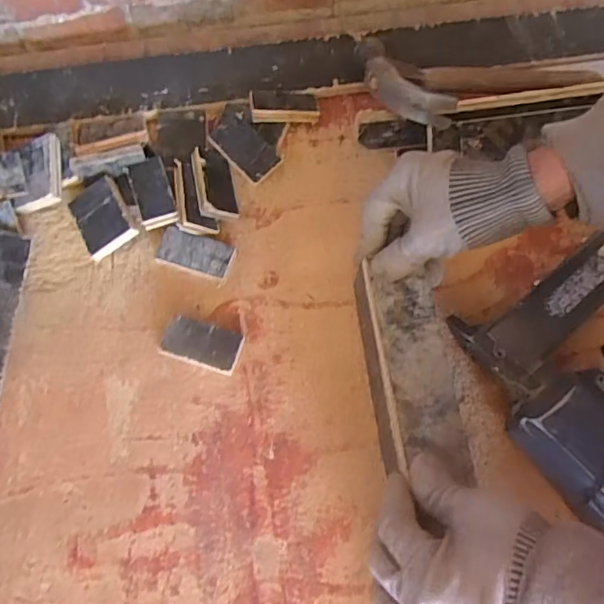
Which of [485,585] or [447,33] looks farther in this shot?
[447,33]

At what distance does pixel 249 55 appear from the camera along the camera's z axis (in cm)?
56.2

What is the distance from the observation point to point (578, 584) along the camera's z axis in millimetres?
266

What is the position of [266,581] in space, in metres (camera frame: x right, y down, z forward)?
(-0.026, 0.212, 0.397)

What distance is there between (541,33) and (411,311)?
39.0 centimetres

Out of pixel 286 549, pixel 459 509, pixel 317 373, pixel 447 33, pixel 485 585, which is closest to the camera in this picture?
pixel 485 585

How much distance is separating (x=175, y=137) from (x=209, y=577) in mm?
392

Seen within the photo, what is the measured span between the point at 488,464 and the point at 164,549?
10.45 inches

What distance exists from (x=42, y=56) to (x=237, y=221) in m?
0.29

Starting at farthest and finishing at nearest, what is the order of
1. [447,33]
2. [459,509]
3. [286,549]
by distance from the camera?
[447,33] > [286,549] > [459,509]

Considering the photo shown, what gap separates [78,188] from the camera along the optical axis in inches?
20.14

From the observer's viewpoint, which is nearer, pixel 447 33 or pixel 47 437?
pixel 47 437

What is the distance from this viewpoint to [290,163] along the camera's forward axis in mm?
526

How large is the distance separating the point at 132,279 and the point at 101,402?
113 mm

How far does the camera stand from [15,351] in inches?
17.69

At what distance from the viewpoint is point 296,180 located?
52.1cm

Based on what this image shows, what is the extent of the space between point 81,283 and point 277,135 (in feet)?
0.79

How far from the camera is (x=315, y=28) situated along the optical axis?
59.5 cm

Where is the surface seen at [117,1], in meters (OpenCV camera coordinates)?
(-0.200, -0.324, 0.567)

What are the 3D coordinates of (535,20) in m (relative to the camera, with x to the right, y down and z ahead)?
(0.262, -0.316, 0.589)

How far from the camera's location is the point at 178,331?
44.7 cm

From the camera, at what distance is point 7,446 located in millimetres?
428

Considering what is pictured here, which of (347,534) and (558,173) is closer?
(558,173)
